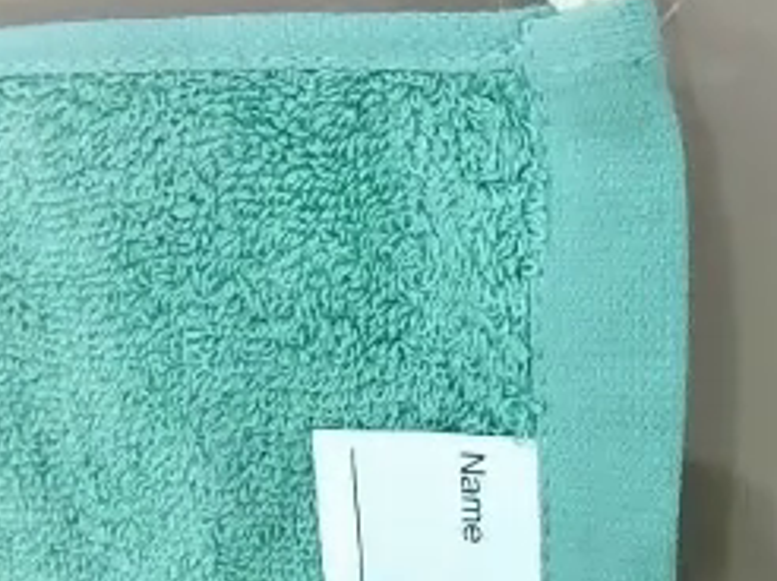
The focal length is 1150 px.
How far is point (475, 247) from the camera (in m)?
0.139
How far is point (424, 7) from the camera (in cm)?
14.6
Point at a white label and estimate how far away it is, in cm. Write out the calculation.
Location: (427, 513)
Endpoints: (320, 546), (538, 546)
Apparent size = 538 - 320 = 218 px
Actual size ~ 2.8 cm
Distance from the camera = focal length * actual size / apparent size = 1150 * 2.8 / 218 = 14.8 cm
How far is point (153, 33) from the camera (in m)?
0.141
